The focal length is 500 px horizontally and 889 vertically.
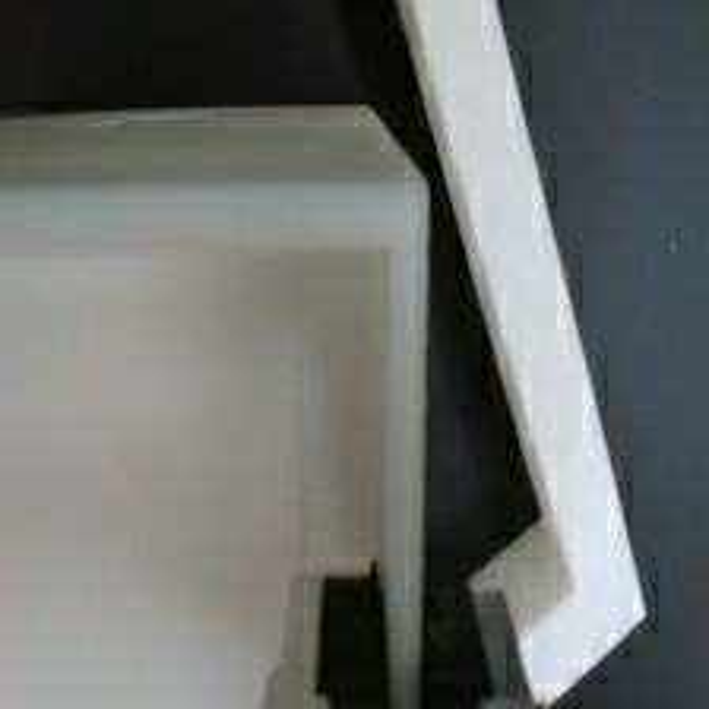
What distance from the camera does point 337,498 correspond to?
0.336ft

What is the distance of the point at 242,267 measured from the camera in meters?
0.096

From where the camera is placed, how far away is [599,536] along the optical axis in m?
0.166

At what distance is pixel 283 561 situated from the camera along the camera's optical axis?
0.103m

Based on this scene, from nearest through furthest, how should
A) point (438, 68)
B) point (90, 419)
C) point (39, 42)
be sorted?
point (90, 419), point (438, 68), point (39, 42)

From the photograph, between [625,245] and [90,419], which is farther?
[625,245]

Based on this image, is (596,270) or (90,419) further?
(596,270)

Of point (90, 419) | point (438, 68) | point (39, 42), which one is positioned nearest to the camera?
point (90, 419)

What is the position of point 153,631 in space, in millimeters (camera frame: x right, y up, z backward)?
(-42, -33, -103)

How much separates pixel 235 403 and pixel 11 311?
0.042 m

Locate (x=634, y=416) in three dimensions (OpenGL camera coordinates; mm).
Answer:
(104, -14, -191)

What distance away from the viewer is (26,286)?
9.4 centimetres

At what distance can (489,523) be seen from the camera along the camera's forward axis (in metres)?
0.195

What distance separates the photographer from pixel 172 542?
0.332ft

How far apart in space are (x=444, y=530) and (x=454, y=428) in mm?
24

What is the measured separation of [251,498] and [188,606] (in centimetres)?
1.8

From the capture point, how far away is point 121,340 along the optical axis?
96mm

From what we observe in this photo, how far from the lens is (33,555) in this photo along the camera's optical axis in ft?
0.327

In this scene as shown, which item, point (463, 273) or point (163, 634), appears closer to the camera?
point (163, 634)

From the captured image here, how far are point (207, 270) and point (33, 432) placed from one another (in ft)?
0.125

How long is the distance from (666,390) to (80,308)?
194 mm

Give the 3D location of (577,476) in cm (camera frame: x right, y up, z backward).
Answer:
(7.0, -2.3, -16.2)

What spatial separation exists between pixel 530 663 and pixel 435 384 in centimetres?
6.3
